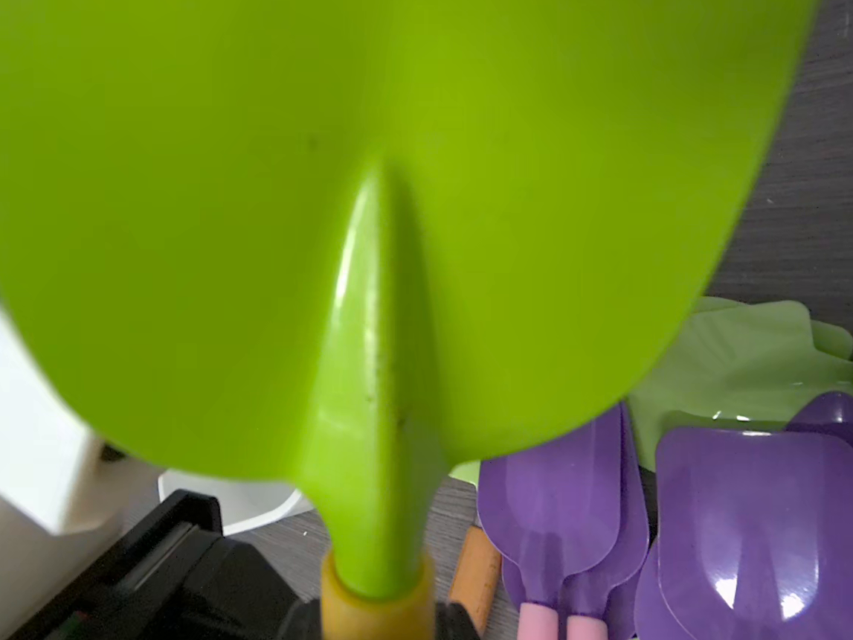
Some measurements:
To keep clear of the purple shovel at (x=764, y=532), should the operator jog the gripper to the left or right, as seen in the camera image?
Left
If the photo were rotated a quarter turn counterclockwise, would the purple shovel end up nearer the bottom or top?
Top
